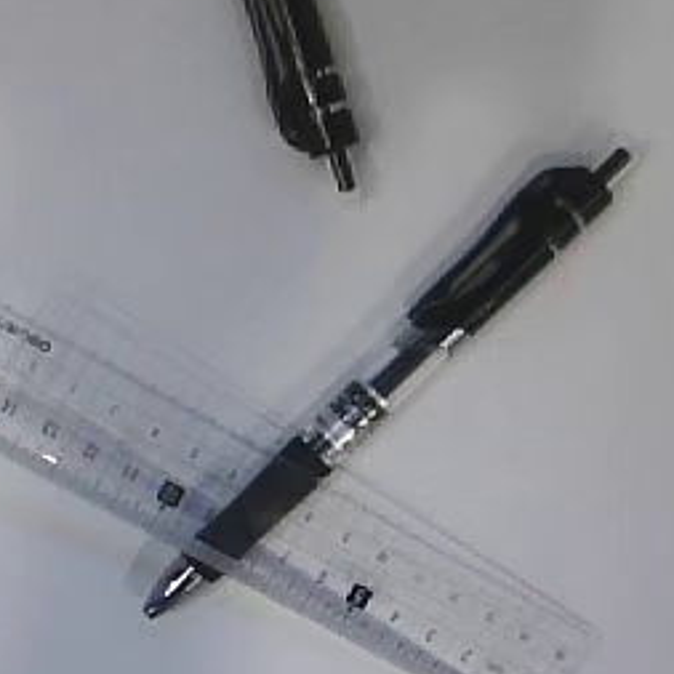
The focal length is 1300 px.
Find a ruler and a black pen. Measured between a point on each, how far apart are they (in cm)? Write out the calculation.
Ruler: pixel (59, 400), depth ≈ 29.5 cm
Black pen: pixel (558, 201), depth ≈ 28.2 cm
Offset across the image ≈ 11.7 cm
Depth offset = 29.5 - 28.2 = 1.3 cm
Straight-line distance = √(offset across the image² + depth offset²) = √(11.7² + 1.3²) = 11.8 cm
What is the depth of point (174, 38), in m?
0.287
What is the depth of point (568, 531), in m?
0.302
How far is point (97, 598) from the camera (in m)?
0.305
